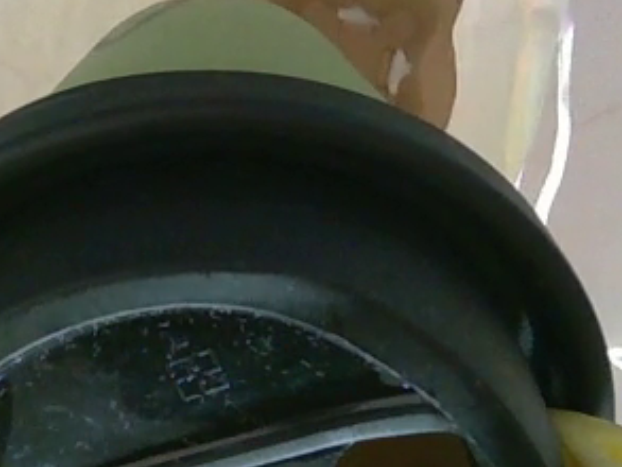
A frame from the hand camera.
Question: From the camera's point of view, is the spot at pixel (584, 268) or the coffee cup at (204, 287) farther away?
Answer: The more distant is the spot at pixel (584, 268).

Question: From the camera's point of view, is the brown pulp cup carrier at (364, 20) or the spot at pixel (156, 215) farther away?
Answer: The more distant is the brown pulp cup carrier at (364, 20).

Question: From the camera's point of view, is the spot at pixel (540, 64) or the spot at pixel (28, 143) farther away?
Answer: The more distant is the spot at pixel (540, 64).

Question: does the spot at pixel (141, 317) exceed 4.2 centimetres in distance from the camera
Answer: yes

Question: At what distance from the camera does the spot at pixel (370, 465) appear?
Answer: It's about 8.8 centimetres away.

Question: Range to the spot at pixel (442, 353)?
Answer: Depth: 7.4 centimetres.

Question: how far is the coffee cup at (204, 287) from the brown pulp cup carrier at (364, 20) in real life
Answer: Roughly 35.2 centimetres.

